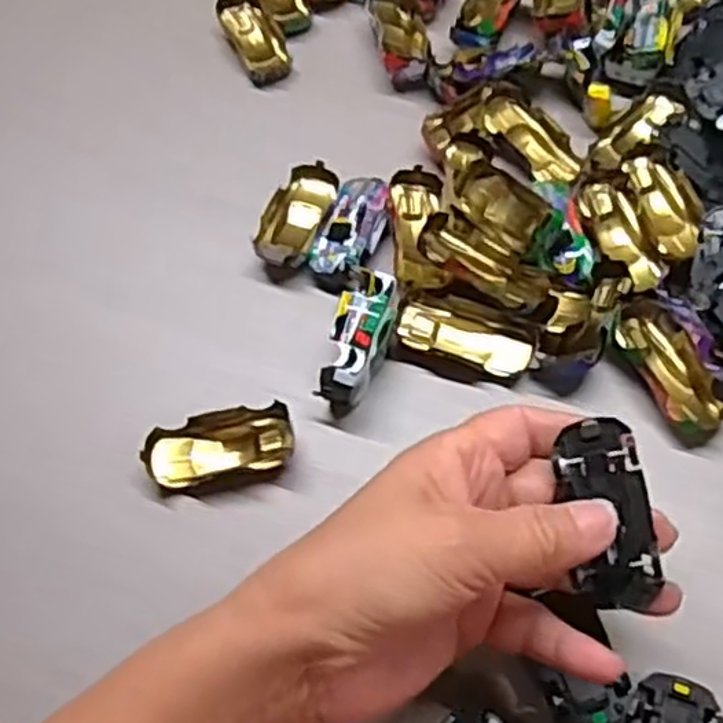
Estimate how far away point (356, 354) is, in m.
0.382
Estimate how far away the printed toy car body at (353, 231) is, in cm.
43.6
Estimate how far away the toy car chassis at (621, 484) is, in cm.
30.5
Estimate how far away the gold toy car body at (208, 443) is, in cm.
38.1
